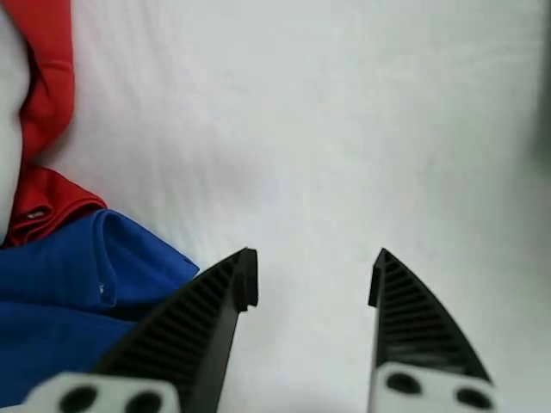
Query: Length of the straight line joining the rumpled blue shirt at (70, 293) and point (263, 248), in cm? Roughly is fine. Return JSON.
Result: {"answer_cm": 9}
Query: How far off is the red shirt at (47, 77) from whoever took this picture, in cm? Roughly is fine. Return JSON.
Result: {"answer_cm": 15}
Query: please estimate depth for the rumpled blue shirt at (70, 293)
Measure in cm. Roughly is fine. Return JSON.
Result: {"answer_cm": 16}
Query: How far is the red shirt at (47, 77) located from point (506, 258), in cm? Roughly is fine. Return JSON.
Result: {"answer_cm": 21}
Query: Report the depth value at point (459, 138). Measure in cm. Roughly is fine. Return JSON.
Result: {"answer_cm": 17}
